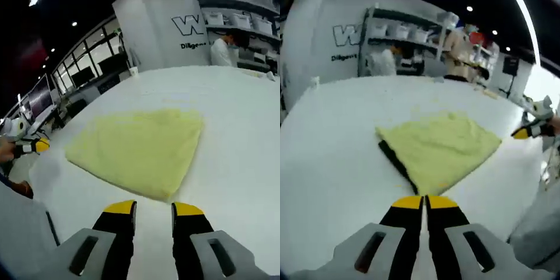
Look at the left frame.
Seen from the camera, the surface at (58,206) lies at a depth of 22.6 centimetres.
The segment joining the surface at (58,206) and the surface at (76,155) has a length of 17.2 centimetres.
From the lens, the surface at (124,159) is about 27.3 centimetres away.
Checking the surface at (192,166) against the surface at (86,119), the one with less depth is the surface at (192,166).
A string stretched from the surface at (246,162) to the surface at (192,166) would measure 10.7 centimetres.
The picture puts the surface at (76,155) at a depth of 35.6 centimetres.
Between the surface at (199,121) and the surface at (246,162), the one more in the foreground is the surface at (246,162).
